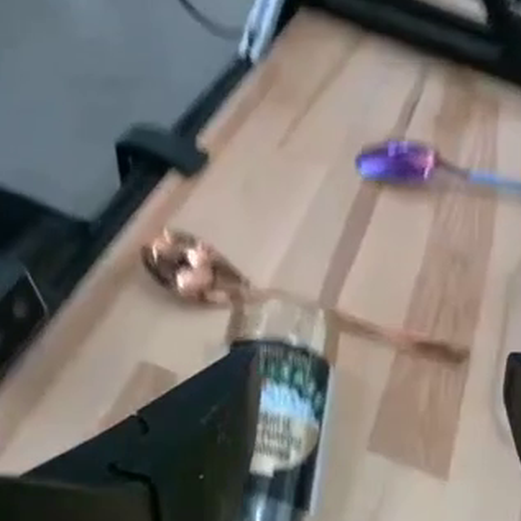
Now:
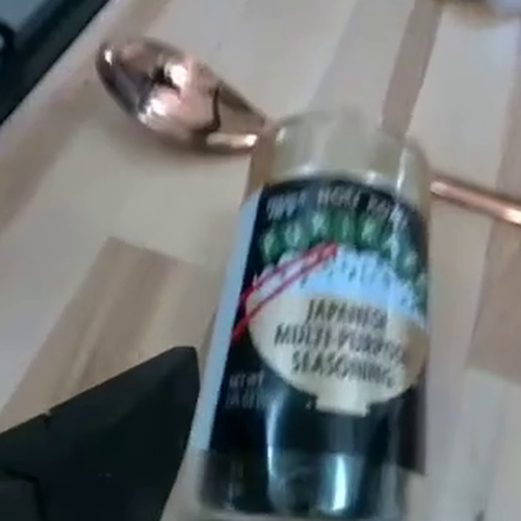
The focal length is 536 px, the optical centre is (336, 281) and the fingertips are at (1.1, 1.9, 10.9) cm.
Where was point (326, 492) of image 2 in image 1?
[252, 515]
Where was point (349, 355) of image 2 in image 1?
[264, 442]
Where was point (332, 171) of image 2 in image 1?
[269, 337]
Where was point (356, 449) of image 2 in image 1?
[270, 494]
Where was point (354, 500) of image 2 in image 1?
out of view
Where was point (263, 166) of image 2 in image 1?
[237, 323]
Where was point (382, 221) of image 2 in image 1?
[294, 365]
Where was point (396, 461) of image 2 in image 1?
[291, 503]
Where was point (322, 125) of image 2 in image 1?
[267, 307]
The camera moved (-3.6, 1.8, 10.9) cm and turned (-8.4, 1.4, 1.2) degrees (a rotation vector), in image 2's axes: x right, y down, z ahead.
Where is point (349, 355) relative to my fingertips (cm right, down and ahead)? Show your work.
Same point in image 1: (264, 442)
Lens distortion: small
Without the rotation = (264, 442) rotated by (8.4, -1.4, -1.2) degrees = (256, 361)
Shift in x = 256 - 349 = -93 px
Pixels from centre = 256 - 336 = -80 px
Depth = (focal length · move right - pixels from centre · move ahead) / shift = (536 · (-3.6) - (-80) · 10.9) / (-93) = (-1929.6 - (-872)) / (-93) = -1057.6 / (-93) = 11.4 cm
Right of the camera = (x - centre x) · depth / focal length = (349 - 336) · 11.4 / 536 = 0.3 cm
Down from the camera = (y - centre y) · depth / focal length = (355 - 281) · 11.4 / 536 = 1.6 cm
Offset = (right, down, depth) - fingertips = (0.3, 1.6, 11.4) - (1.1, 1.9, 10.9) = (-0.8, -0.3, 0.5) cm
Between the fingers? maybe
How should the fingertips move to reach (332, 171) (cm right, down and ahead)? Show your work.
Same point in image 1: (269, 337)
Lens distortion: small
Without the rotation = (269, 337) rotated by (8.4, -1.4, -1.2) degrees = (256, 260)
Shift in y = 260 - 171 = 89 px
Pixels from centre = 260 - 281 = -21 px
Depth = (focal length · move down - pixels from centre · move ahead) / shift = (536 · 1.8 - (-21) · 10.9) / 89 = (964.8 - (-228.9)) / 89 = 1193.7 / 89 = 13.4 cm
Right of the camera = (x - centre x) · depth / focal length = (332 - 336) · 13.4 / 536 = -0.1 cm
Down from the camera = (y - centre y) · depth / focal length = (171 - 281) · 13.4 / 536 = -2.8 cm
Offset = (right, down, depth) - fingertips = (-0.1, -2.8, 13.4) - (1.1, 1.9, 10.9) = (-1.2, -4.7, 2.5) cm
Between the fingers? no
